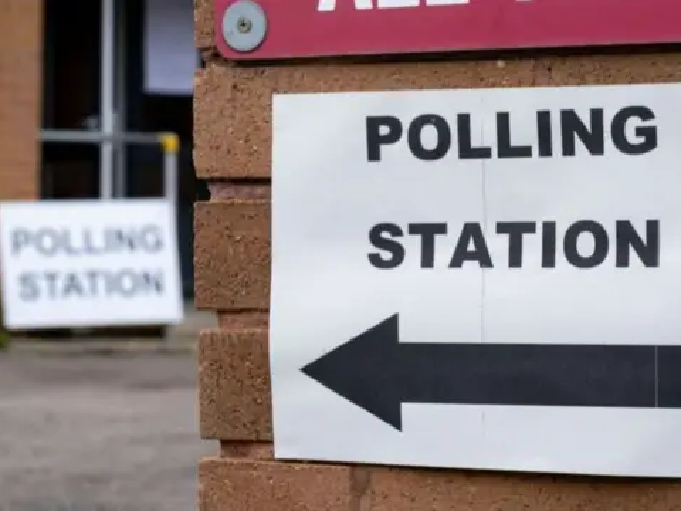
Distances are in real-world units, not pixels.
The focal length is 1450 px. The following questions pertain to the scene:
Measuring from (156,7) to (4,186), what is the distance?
8.84 feet

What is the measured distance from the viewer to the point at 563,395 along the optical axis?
8.91ft

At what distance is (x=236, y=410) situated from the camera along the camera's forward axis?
2.93 meters

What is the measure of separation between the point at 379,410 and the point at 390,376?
7 cm

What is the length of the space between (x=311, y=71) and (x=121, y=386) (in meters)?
7.05

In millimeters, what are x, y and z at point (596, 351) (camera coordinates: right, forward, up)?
(476, 2695, -178)

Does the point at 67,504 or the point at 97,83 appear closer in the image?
the point at 67,504

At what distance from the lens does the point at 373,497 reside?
2866 millimetres

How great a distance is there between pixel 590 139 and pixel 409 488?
76 centimetres

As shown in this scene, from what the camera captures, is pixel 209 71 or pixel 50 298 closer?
pixel 209 71

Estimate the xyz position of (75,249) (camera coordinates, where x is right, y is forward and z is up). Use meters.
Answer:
(-2.18, 11.89, 0.05)

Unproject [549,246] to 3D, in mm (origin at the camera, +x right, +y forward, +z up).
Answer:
(393, 2723, 17)

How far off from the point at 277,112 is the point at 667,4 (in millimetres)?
777

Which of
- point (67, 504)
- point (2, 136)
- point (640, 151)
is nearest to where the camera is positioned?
point (640, 151)

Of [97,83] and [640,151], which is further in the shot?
[97,83]

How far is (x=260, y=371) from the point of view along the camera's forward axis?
2.91 meters

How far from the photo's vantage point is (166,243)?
39.9ft

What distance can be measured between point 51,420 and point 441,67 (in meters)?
5.76

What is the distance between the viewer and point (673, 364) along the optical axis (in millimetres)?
2657

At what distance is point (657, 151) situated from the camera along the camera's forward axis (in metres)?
2.67

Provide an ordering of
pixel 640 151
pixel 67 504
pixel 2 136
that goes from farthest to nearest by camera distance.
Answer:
1. pixel 2 136
2. pixel 67 504
3. pixel 640 151

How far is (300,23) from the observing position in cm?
287

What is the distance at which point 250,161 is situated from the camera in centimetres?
289
